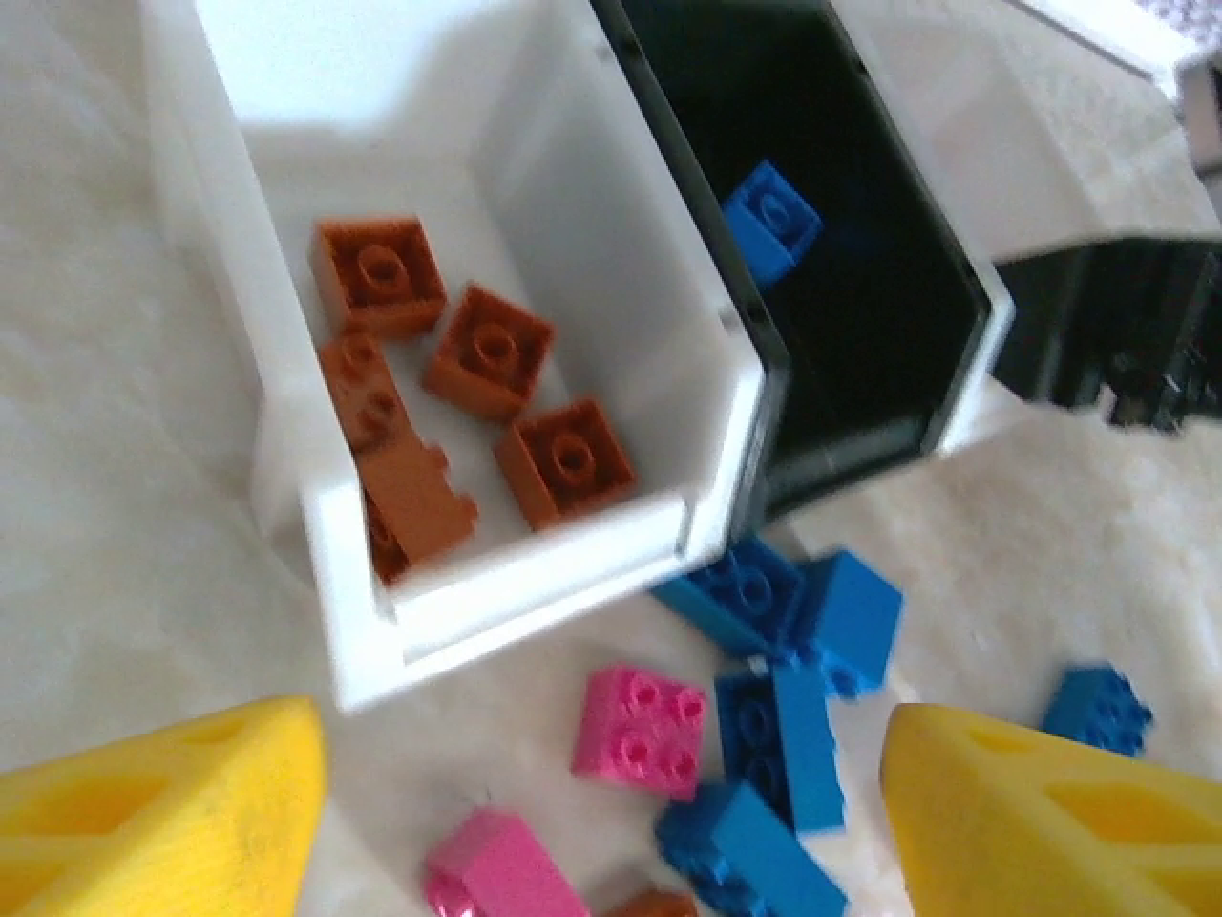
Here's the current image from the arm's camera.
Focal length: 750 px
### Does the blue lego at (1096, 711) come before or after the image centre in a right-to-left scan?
before

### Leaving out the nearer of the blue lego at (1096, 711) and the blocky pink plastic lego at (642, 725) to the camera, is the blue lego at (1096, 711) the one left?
yes

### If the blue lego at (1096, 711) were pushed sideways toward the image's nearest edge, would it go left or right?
right

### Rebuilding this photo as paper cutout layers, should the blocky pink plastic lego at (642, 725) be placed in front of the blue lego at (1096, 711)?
yes

